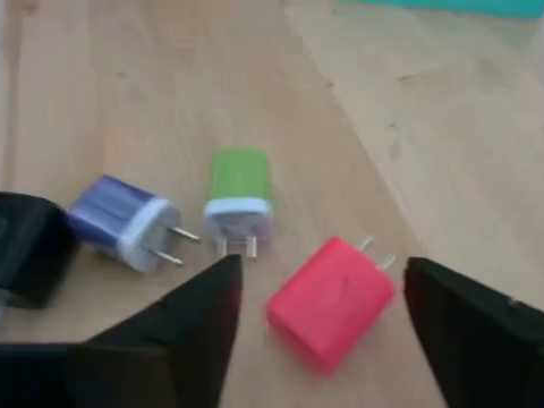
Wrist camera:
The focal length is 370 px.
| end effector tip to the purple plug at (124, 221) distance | 85 mm |
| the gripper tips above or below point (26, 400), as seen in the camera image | above |
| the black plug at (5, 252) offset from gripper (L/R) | left 116 mm |
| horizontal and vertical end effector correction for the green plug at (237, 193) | left 31 mm, up 6 mm |
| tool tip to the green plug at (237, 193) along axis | 49 mm |
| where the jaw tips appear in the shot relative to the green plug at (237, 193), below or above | below |
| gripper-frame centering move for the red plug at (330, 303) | right 5 mm, down 21 mm |
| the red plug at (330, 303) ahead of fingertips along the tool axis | 11 mm |
